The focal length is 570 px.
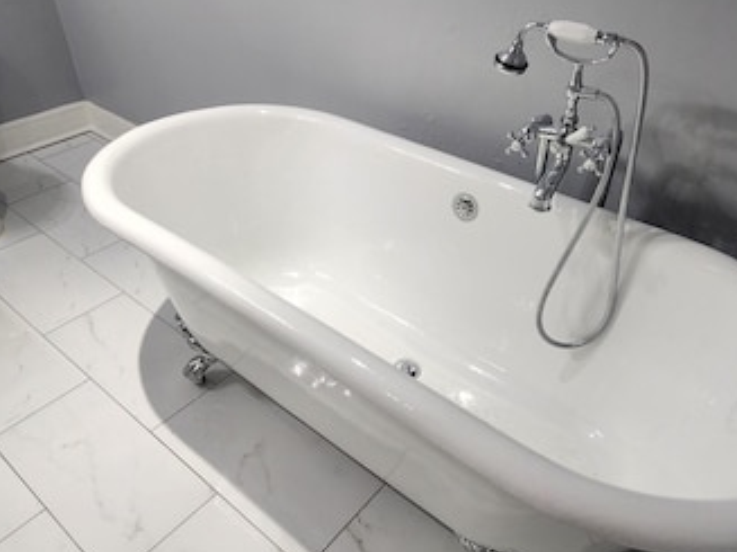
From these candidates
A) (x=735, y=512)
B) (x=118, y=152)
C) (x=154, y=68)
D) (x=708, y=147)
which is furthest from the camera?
(x=154, y=68)

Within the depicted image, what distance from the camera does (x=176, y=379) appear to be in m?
1.44

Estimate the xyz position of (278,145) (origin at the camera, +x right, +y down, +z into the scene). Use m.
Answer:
(-0.23, -0.34, 1.50)

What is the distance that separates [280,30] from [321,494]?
4.03 feet

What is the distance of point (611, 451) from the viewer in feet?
3.65

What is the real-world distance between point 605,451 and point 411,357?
1.51 feet

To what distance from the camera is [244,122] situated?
1462 millimetres

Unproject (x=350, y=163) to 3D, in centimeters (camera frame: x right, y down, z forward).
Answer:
(-4, -28, 143)

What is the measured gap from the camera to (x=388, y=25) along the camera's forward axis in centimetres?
137

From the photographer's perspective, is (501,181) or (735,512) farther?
(501,181)

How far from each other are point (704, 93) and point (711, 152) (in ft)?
0.35

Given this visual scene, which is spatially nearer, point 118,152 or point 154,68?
point 118,152

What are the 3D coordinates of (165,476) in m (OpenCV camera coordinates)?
(-0.43, 0.43, 1.22)

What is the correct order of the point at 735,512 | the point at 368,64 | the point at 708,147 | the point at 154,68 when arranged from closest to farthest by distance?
the point at 735,512, the point at 708,147, the point at 368,64, the point at 154,68

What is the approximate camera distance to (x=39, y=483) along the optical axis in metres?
1.21

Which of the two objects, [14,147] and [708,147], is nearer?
[708,147]

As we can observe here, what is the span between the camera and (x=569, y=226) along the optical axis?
1120 millimetres

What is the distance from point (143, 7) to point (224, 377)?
4.41ft

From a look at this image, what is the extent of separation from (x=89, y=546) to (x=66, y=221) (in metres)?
1.27

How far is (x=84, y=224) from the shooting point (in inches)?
78.6

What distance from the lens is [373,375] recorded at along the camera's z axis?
0.73 m

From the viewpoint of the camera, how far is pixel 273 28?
5.31ft

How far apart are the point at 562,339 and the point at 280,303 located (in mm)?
669
